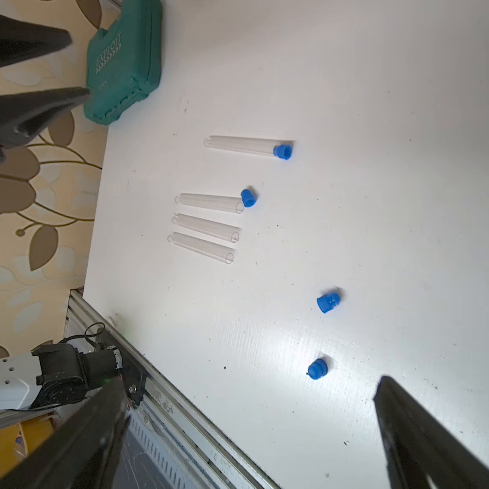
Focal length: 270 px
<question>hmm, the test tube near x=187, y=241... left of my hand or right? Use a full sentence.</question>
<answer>Relative to the end effector, the test tube near x=187, y=241 falls on the left.</answer>
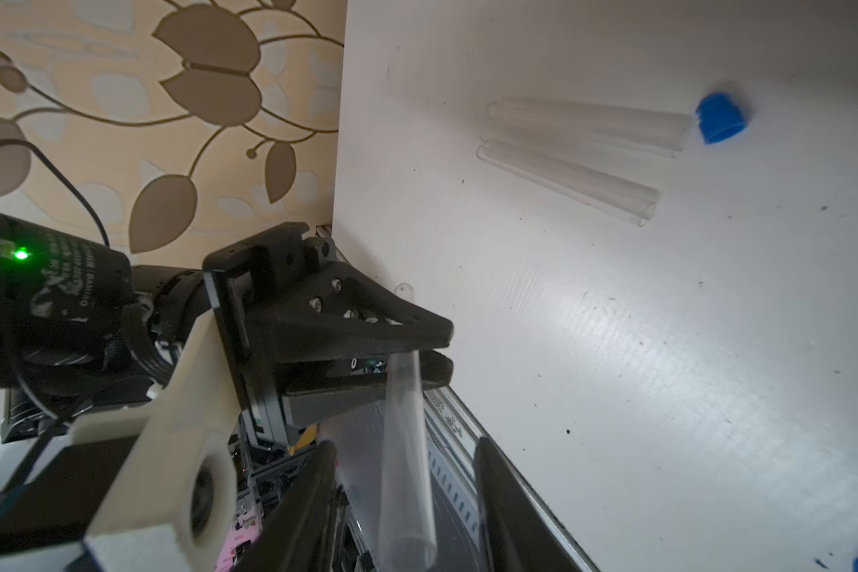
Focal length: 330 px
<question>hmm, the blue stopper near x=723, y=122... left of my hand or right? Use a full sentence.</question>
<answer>Relative to the end effector, the blue stopper near x=723, y=122 falls on the right.</answer>
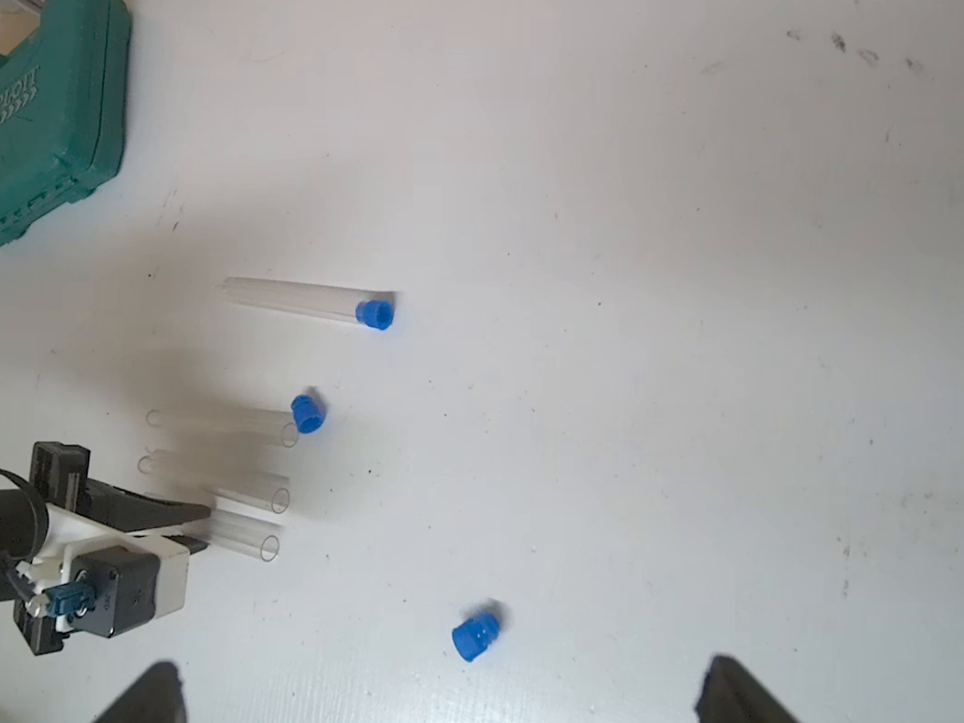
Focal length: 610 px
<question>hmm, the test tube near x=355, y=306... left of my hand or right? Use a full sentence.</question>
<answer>Relative to the end effector, the test tube near x=355, y=306 falls on the left.</answer>
